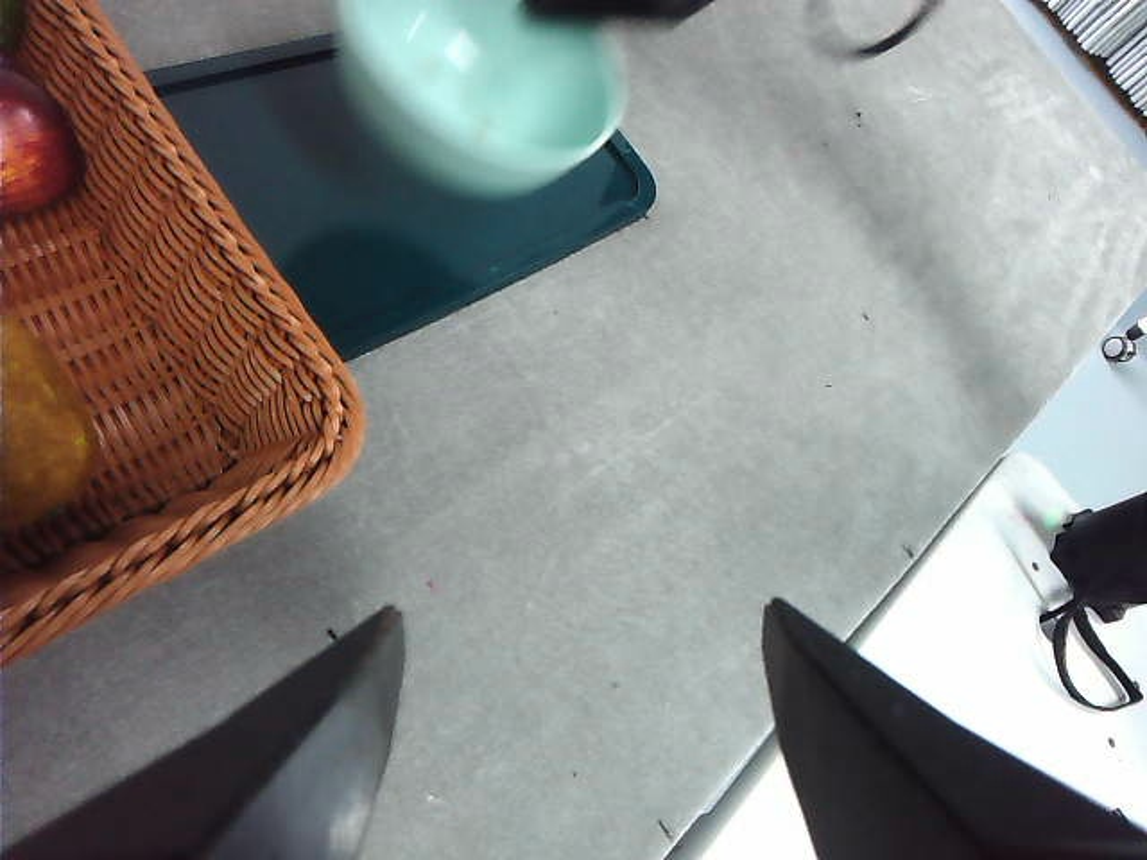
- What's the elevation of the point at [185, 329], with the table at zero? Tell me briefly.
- Relative to the table, the height of the point at [185, 329] is 0.023 meters.
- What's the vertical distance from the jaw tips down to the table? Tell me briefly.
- To bring its tips level with the table, the hand must descend 0.219 meters.
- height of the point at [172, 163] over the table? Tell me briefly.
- Relative to the table, the height of the point at [172, 163] is 0.062 meters.
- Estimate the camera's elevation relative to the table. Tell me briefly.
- The camera is 0.331 meters above the table.
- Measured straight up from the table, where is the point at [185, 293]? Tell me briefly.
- Relative to the table, the height of the point at [185, 293] is 0.033 meters.
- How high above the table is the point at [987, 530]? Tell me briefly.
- Measured up from the table, the point at [987, 530] is at 0.000 meters.
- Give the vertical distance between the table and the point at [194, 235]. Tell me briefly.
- The point at [194, 235] is 0.053 meters above the table.
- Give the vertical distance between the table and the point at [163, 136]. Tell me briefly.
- Relative to the table, the height of the point at [163, 136] is 0.062 meters.
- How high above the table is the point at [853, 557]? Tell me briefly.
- Measured up from the table, the point at [853, 557] is at 0.000 meters.
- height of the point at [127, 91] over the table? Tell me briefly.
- Measured up from the table, the point at [127, 91] is at 0.062 meters.
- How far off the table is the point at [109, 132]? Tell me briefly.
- Measured up from the table, the point at [109, 132] is at 0.046 meters.
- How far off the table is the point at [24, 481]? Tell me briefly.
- Relative to the table, the height of the point at [24, 481] is 0.091 meters.
